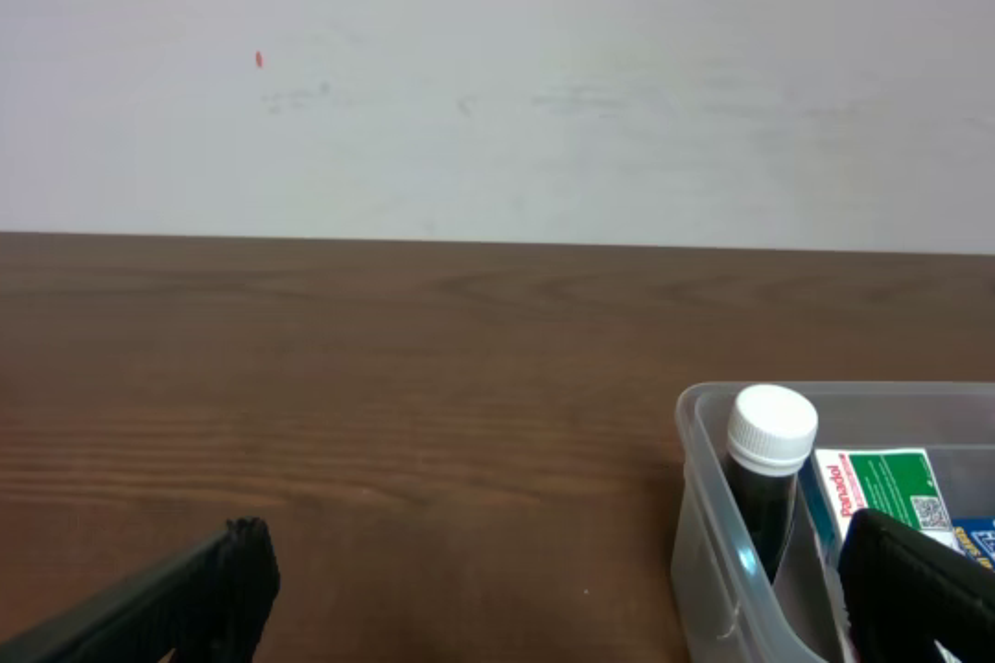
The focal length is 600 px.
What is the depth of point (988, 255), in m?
0.655
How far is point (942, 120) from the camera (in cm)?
56.5
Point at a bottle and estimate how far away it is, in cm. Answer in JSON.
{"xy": [774, 417], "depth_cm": 21.1}
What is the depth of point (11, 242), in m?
0.570
